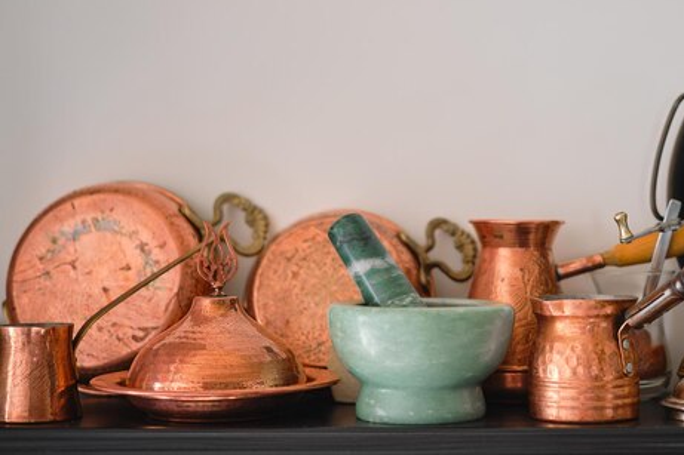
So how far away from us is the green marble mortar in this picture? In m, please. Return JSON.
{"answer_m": 1.29}
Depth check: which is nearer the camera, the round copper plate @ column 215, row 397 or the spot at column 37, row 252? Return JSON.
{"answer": "round copper plate @ column 215, row 397"}
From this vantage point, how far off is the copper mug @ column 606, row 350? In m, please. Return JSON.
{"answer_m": 1.32}
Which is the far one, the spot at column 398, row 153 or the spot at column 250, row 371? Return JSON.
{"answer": "spot at column 398, row 153"}
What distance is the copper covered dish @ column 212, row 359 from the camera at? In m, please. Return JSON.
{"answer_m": 1.33}
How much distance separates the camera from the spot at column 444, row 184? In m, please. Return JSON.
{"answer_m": 1.54}
